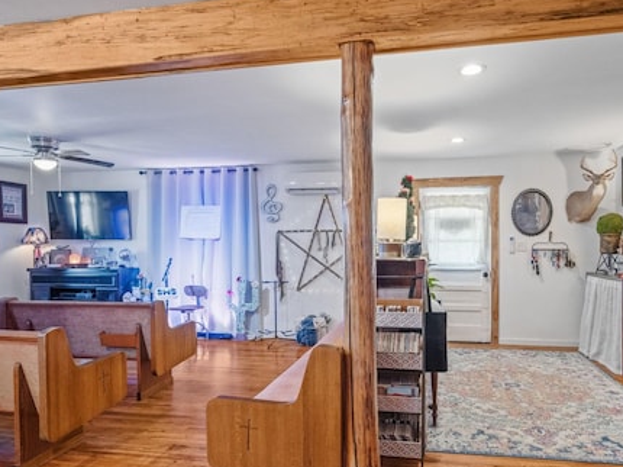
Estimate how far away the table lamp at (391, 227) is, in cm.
302.0
